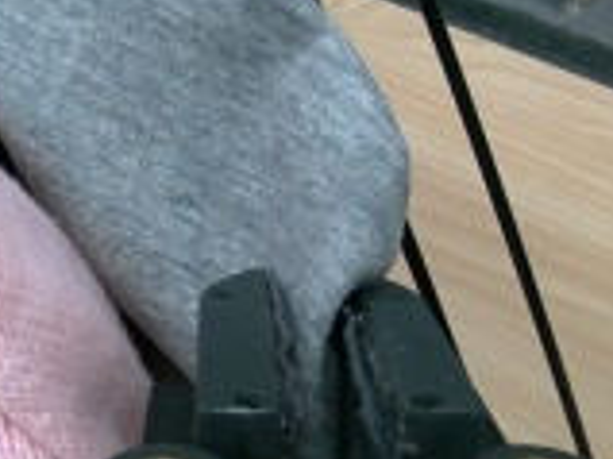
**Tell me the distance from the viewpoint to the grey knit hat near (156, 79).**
I'd say 10.9 centimeters.

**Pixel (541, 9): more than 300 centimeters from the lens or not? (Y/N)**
N.

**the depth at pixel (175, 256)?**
Estimated at 10.8 centimeters.

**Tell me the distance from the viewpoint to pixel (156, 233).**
Roughly 10.8 centimeters.

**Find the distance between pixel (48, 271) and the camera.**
The camera is 9.3 centimeters from pixel (48, 271).

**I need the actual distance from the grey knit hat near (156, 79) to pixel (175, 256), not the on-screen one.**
Looks like 2.3 centimeters.

